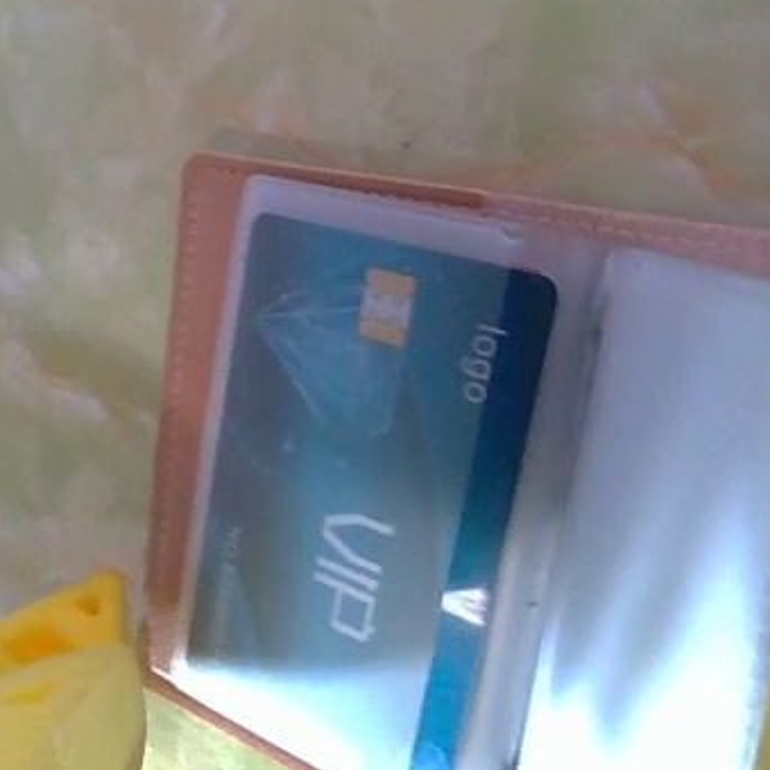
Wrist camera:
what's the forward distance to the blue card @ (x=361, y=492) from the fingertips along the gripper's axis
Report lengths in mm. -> around 48 millimetres
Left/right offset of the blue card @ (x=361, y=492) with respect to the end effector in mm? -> 3 millimetres to the left
